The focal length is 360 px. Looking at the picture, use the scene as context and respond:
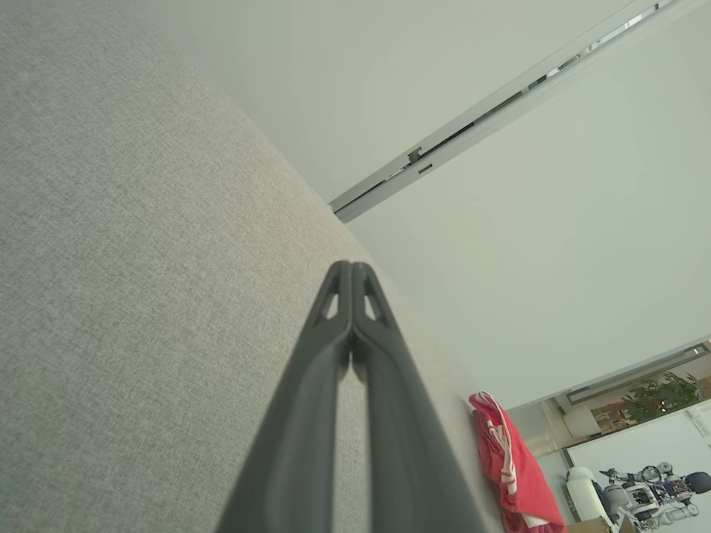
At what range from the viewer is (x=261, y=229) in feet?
1.075

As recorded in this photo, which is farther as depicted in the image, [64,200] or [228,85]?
[228,85]

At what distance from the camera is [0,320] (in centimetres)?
14.3

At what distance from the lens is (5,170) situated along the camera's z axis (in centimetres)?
16.6

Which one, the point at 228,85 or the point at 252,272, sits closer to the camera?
the point at 252,272

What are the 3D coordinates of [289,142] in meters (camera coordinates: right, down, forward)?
(-0.151, -0.288, 0.818)

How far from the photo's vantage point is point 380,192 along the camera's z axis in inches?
35.32

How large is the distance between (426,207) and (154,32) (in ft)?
2.272

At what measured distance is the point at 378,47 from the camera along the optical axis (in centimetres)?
70.1

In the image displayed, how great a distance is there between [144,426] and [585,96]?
92.6 centimetres

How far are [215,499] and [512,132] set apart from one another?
0.855 m

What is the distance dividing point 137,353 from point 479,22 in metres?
0.790

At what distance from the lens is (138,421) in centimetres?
17.6

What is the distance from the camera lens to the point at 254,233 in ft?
1.035

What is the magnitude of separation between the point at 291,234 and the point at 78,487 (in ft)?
0.860

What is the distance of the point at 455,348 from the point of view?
48.09 inches

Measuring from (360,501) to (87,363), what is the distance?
216 millimetres

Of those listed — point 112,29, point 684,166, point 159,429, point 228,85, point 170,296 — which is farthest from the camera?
point 684,166

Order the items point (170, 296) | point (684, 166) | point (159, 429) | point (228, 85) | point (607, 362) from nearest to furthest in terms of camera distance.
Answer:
point (159, 429) < point (170, 296) < point (228, 85) < point (684, 166) < point (607, 362)

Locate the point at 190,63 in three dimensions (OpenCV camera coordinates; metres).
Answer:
(-0.183, -0.227, 0.380)

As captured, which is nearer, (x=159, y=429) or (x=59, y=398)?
(x=59, y=398)

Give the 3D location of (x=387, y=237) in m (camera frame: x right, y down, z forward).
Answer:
(0.087, -0.078, 0.970)

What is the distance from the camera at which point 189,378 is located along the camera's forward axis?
207 mm
